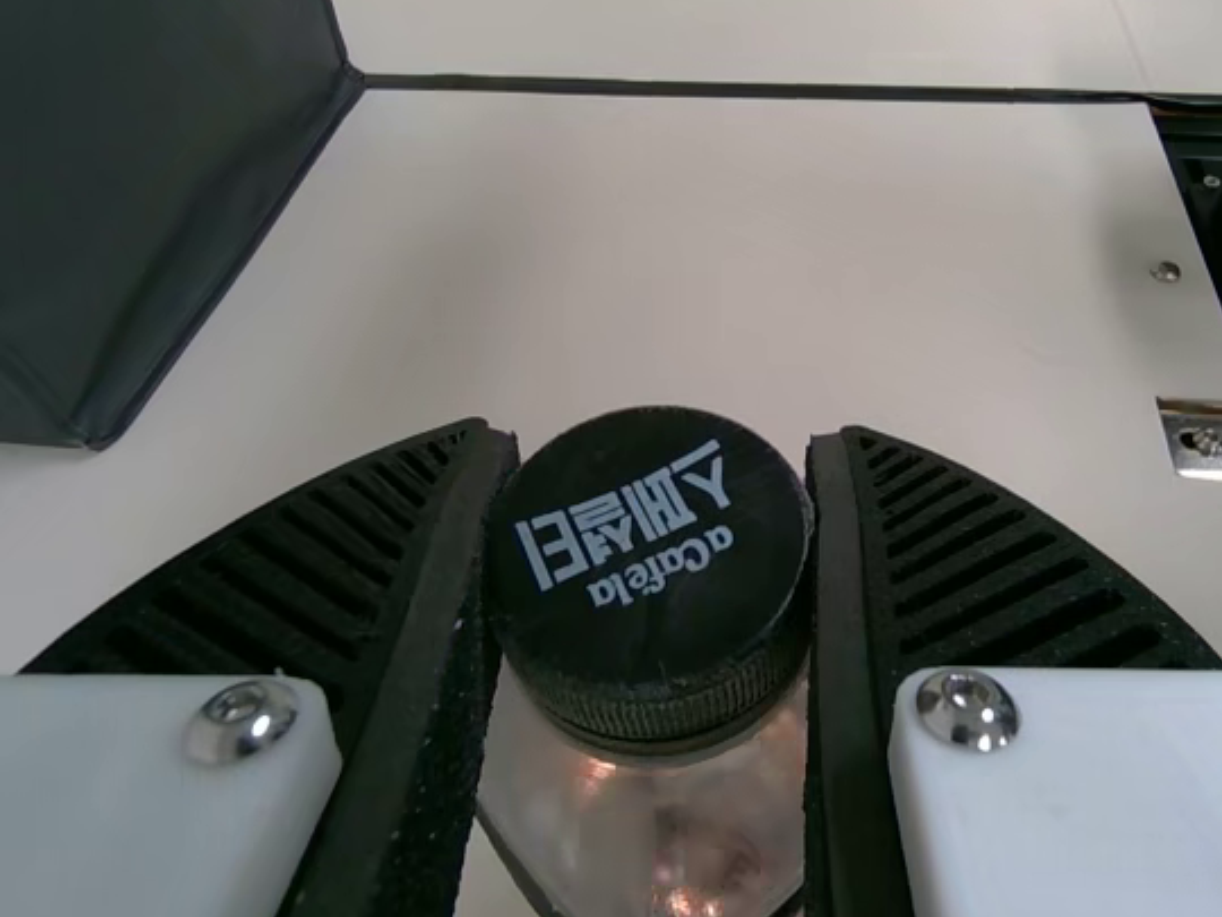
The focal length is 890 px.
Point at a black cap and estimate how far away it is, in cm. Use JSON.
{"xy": [650, 535], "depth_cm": 10.6}
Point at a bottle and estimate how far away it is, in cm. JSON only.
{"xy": [641, 791], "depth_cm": 11.4}
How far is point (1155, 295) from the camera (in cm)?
39.5
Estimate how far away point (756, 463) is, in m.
0.112
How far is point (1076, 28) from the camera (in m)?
0.559
